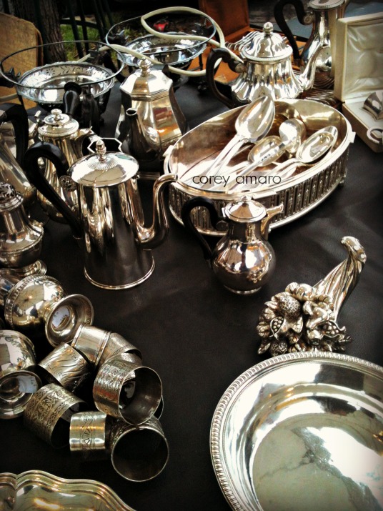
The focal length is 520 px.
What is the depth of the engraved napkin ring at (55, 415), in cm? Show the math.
Edge pixels: (23, 411), (68, 438)
Physical span ≈ 5.2 cm
Span in the image = √((68 − 23)² + (438 − 411)²) = 52 px
Depth = focal length × physical span ÷ span in the image = 520 × 5.2 ÷ 52 = 52.0 cm
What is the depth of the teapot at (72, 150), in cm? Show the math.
Edge pixels: (73, 118), (44, 210)
Physical span ≈ 15.9 cm
Span in the image = √((73 − 44)² + (210 − 118)²) = 96 px
Depth = focal length × physical span ÷ span in the image = 520 × 15.9 ÷ 96 = 86.1 cm
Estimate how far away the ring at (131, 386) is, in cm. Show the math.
Edge pixels: (95, 377), (160, 404)
Physical span ≈ 6.7 cm
Span in the image = √((160 − 95)² + (404 − 377)²) = 70 px
Depth = focal length × physical span ÷ span in the image = 520 × 6.7 ÷ 70 = 49.8 cm
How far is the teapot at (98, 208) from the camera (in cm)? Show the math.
Edge pixels: (28, 176), (175, 176)
Physical span ≈ 18.4 cm
Span in the image = 175 − 28 = 147 px
Depth = focal length × physical span ÷ span in the image = 520 × 18.4 ÷ 147 = 65.1 cm
